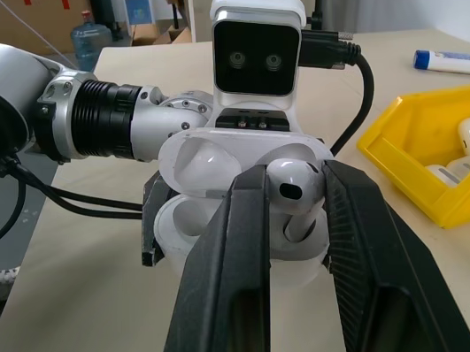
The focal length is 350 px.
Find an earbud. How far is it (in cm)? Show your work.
Location: (296, 180)
Opposite edges: (295, 159), (295, 214)
Span in pixels = 214 - 159 = 55 px
Physical span: about 1.5 cm
Depth = focal length * physical span / span in pixels = 350 * 1.5 / 55 = 9.5 cm
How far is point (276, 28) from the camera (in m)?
0.156
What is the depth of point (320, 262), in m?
0.115
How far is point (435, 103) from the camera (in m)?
0.343
